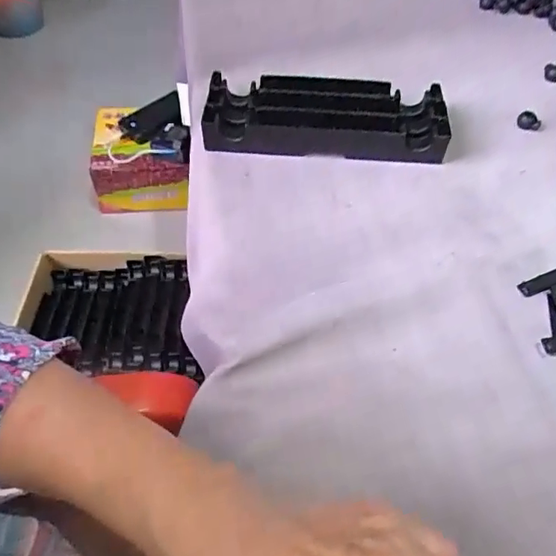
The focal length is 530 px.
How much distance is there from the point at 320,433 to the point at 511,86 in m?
0.413

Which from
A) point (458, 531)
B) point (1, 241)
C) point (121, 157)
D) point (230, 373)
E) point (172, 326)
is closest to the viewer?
point (458, 531)

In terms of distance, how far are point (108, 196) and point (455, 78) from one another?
756 mm

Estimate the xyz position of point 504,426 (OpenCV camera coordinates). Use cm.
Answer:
(12.7, 8.3, 29.8)

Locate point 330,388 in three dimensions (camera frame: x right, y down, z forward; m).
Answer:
(0.031, 0.065, 0.310)

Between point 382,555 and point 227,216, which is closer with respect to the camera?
point 382,555

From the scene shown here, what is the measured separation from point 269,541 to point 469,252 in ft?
0.820

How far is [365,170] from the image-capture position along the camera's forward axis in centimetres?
43.6

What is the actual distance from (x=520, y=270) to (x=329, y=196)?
0.476ft

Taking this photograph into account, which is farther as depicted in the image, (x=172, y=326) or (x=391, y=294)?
(x=172, y=326)

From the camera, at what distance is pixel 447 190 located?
41.9 centimetres

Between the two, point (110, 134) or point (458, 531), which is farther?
point (110, 134)

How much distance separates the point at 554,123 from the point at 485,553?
1.223ft

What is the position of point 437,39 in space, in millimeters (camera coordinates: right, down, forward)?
(174, -261, 582)

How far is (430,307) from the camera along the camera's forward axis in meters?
0.343

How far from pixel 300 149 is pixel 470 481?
276mm

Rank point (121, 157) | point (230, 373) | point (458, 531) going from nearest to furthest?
point (458, 531) → point (230, 373) → point (121, 157)

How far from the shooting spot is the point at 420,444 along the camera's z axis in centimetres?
29.4

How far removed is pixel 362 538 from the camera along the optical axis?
0.208 metres

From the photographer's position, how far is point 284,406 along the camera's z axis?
0.304 metres

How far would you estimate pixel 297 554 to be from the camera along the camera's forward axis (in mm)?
202

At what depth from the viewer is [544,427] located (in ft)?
0.981

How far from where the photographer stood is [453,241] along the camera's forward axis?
0.382 m
